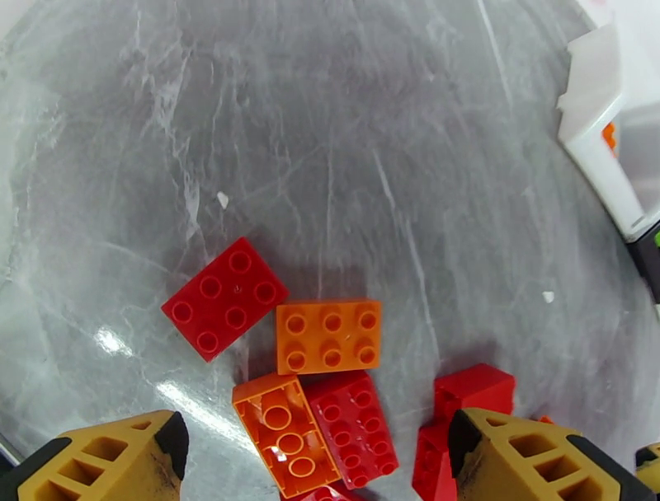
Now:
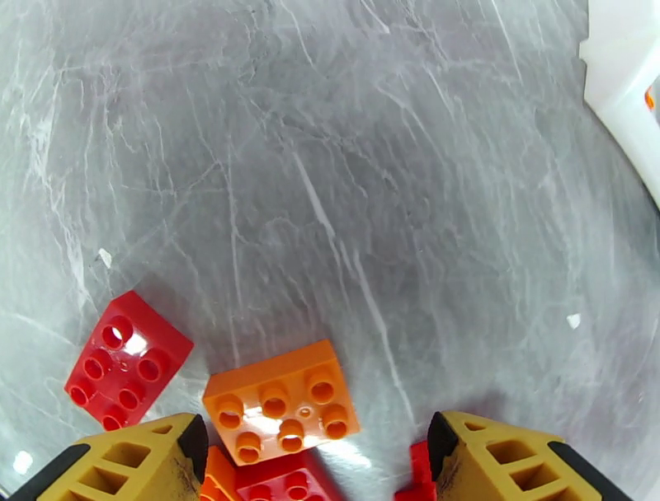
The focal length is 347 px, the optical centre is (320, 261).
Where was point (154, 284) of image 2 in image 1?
[264, 224]
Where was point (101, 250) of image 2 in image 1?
[220, 194]
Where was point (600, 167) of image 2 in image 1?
[567, 187]
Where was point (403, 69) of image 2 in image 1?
[440, 106]
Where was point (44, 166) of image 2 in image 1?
[169, 120]
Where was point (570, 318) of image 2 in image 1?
[545, 294]
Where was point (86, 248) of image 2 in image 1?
[204, 190]
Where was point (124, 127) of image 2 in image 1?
[251, 106]
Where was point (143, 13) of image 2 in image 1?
[265, 26]
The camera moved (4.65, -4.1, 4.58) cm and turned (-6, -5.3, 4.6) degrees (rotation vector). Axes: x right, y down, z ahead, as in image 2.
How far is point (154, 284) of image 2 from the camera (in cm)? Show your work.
Match in image 1: (264, 224)
Lens distortion: too large to triangulate
Depth by eye ≈ 11.4 cm
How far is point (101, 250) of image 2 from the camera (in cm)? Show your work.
Match in image 1: (220, 194)
Lens distortion: too large to triangulate
Depth by eye ≈ 11.0 cm
